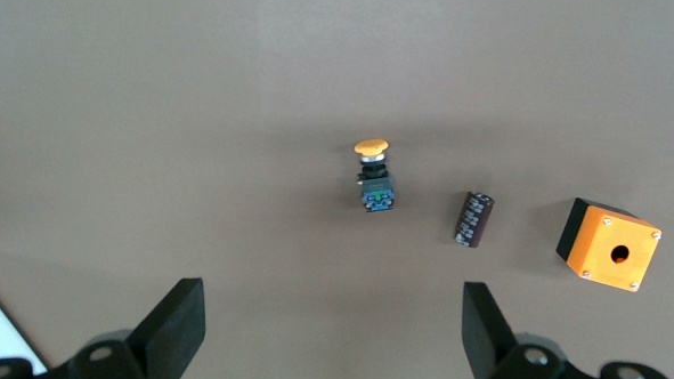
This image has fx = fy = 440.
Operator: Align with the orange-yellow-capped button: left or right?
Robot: right
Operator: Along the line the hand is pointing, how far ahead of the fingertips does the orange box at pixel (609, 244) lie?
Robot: 0.311 m
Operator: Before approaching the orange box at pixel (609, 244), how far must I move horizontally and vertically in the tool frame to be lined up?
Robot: 0.284 m to the right and 0.103 m down
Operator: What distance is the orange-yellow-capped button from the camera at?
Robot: 0.514 m
